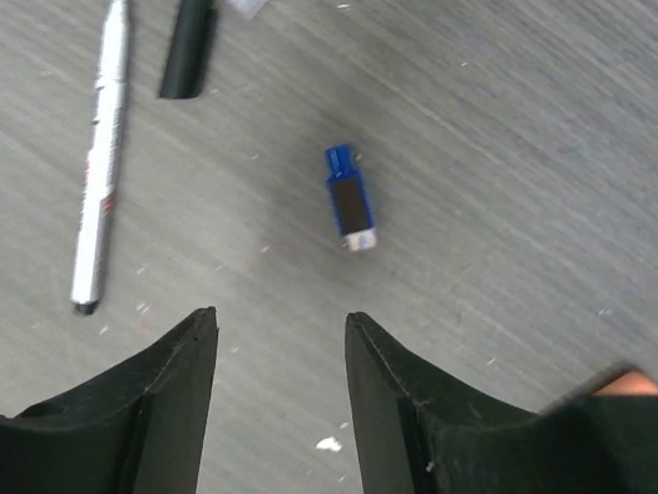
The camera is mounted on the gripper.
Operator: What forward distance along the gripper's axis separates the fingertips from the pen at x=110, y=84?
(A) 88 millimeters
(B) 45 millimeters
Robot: (A) 88 millimeters
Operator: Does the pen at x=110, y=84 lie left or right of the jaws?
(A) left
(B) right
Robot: (A) left
